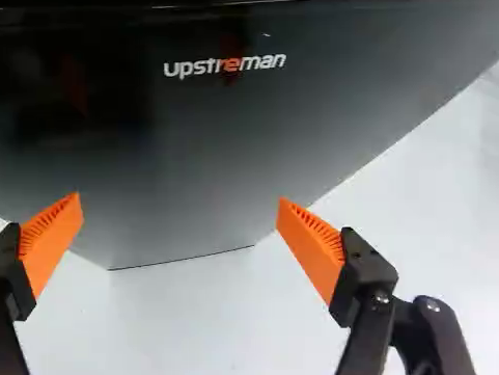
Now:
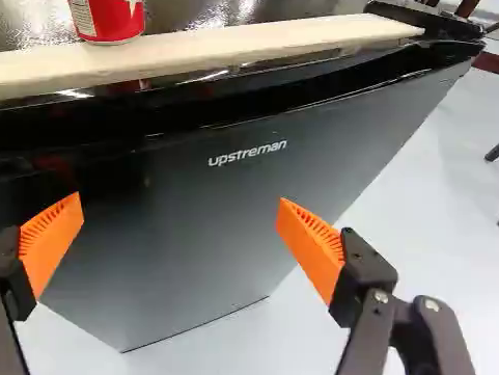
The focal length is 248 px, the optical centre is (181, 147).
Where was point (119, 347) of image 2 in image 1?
[106, 265]
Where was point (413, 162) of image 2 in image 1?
[447, 133]
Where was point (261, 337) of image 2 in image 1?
[243, 280]
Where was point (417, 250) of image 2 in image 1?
[424, 225]
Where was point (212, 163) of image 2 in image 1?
[168, 77]
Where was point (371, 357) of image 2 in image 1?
on the gripper
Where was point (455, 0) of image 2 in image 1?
out of view
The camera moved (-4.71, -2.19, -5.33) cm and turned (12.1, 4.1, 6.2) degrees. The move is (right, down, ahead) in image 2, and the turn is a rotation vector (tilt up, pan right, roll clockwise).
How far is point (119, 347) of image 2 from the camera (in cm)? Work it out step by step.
Same point in image 1: (106, 265)
Lens distortion: small
With the camera's turn undone = (106, 265) rotated by (-12.1, -4.1, -6.2) degrees = (92, 352)
Shift in x = 92 - 119 = -27 px
Pixels from centre = 92 - 181 = -89 px
Depth = (focal length × move right - pixels from centre × move ahead) / shift = (248 × (-4.71) - (-89) × (-5.33)) / (-27) = (-1168.08 - 474.37) / (-27) = -1642.45 / (-27) = 60.8 cm
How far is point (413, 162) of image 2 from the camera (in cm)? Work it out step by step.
Same point in image 1: (447, 133)
Lens distortion: too large to triangulate
Depth by eye ≈ 116.9 cm
